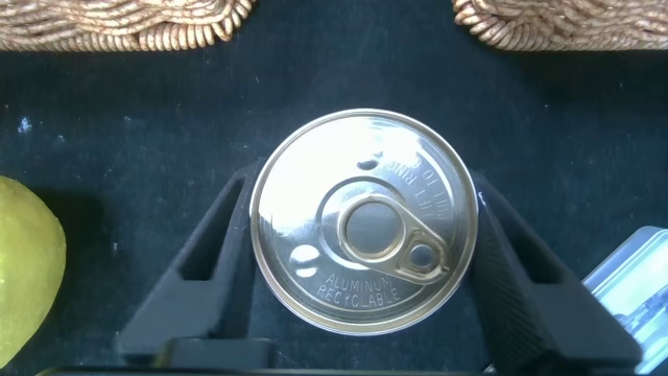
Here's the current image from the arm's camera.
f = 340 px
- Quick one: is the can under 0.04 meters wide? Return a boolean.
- false
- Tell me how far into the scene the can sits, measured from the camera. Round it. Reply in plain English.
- Looks like 0.10 meters.
